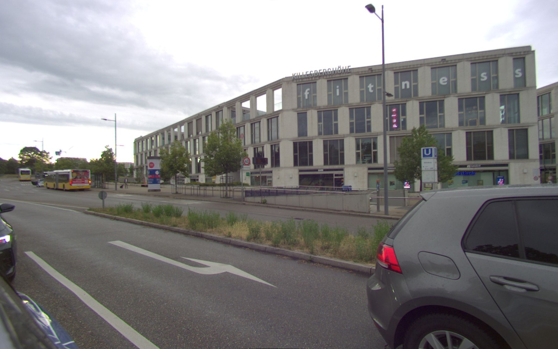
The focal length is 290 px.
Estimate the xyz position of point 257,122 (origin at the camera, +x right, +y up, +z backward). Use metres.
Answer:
(-2.61, 7.77, -45.58)

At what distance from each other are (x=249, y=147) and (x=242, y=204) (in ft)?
90.1

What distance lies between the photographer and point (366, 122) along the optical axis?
3779 cm

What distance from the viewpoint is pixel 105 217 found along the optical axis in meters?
11.7

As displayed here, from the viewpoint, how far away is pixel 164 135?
75212 millimetres

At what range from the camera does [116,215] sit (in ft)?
38.0

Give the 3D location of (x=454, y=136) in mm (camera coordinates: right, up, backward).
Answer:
(21326, 4238, -34460)

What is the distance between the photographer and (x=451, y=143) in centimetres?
3471

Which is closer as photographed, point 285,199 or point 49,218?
point 49,218

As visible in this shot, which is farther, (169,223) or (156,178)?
(156,178)

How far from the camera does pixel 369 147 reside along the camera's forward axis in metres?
41.8

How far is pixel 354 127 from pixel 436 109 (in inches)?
384

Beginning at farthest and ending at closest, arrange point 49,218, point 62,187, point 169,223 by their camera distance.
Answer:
point 62,187, point 49,218, point 169,223

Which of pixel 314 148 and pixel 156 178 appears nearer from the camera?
pixel 156 178

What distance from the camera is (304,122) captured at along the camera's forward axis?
43463 mm

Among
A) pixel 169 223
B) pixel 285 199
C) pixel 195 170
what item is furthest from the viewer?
pixel 195 170

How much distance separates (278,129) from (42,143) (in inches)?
2331

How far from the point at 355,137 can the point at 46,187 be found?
171 ft

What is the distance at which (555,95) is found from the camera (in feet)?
149

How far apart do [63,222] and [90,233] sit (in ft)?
10.9

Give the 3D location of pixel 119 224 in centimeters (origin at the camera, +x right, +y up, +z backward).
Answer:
(-545, -173, -1018)

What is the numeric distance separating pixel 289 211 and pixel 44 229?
10944 mm

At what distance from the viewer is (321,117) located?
1553 inches
